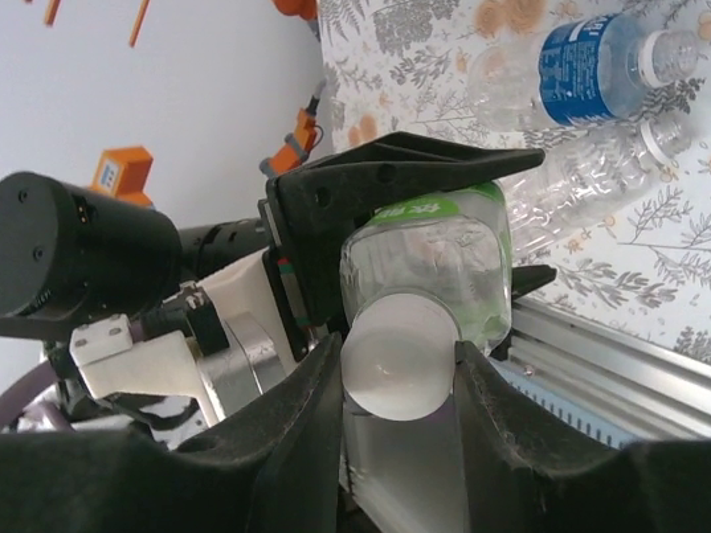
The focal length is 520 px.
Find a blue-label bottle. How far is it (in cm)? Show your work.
Position in the image: (597, 68)
Endpoints: (576, 23), (590, 121)
Apparent span = sqrt((590 - 576)^2 + (121 - 23)^2) = 99 px
True span ≈ 6.1 cm
Distance from the camera = focal length * true span / apparent span = 520 * 6.1 / 99 = 32.0 cm
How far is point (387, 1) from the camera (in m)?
0.560
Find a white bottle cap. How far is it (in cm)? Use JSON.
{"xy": [395, 359], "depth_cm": 13.8}
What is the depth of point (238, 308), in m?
0.184
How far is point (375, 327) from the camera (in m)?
0.138
